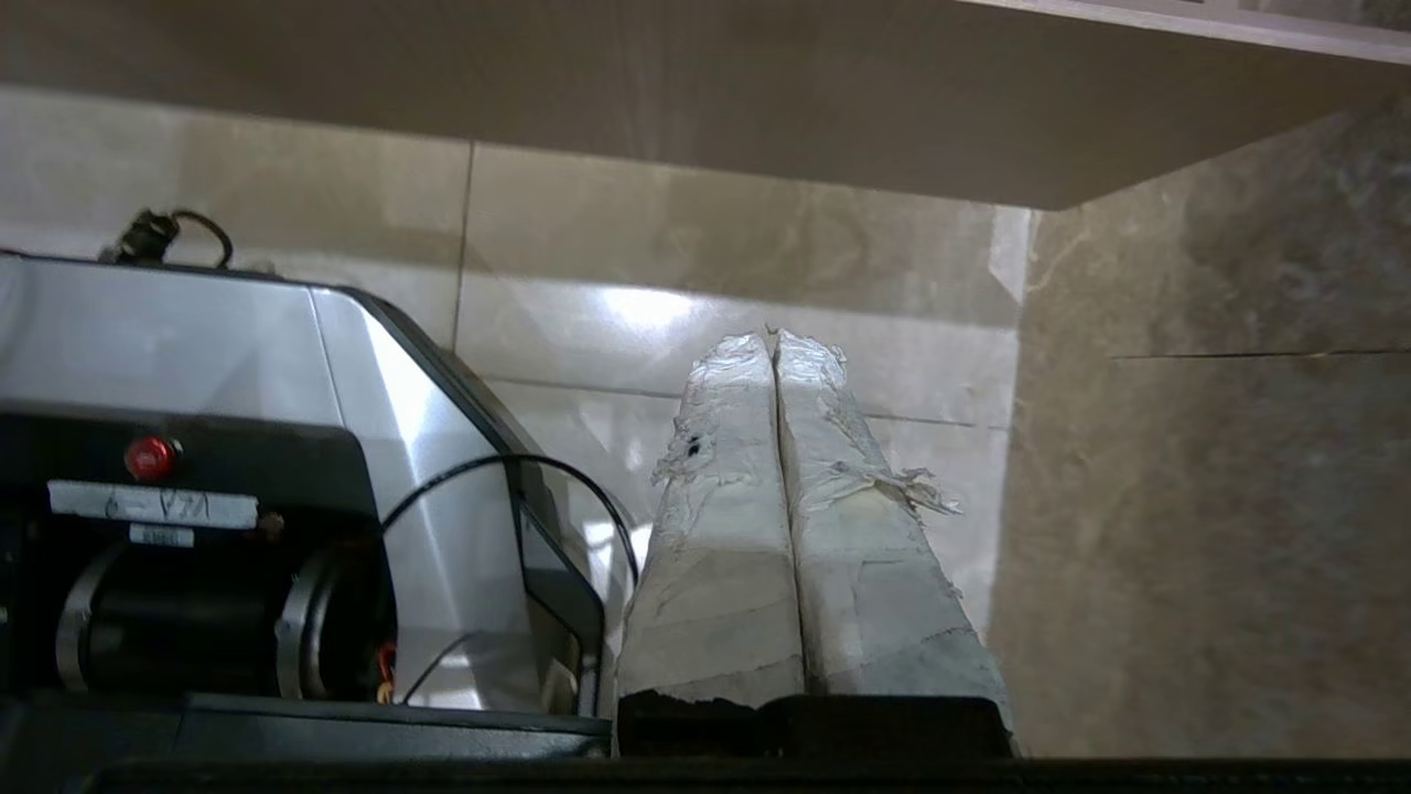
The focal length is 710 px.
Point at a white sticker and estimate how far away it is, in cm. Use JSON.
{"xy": [95, 500], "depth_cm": 43.2}
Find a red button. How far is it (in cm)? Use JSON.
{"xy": [149, 459], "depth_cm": 42.0}
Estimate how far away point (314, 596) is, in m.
0.449
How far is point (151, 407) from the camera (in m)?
0.405
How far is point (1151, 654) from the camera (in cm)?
47.0
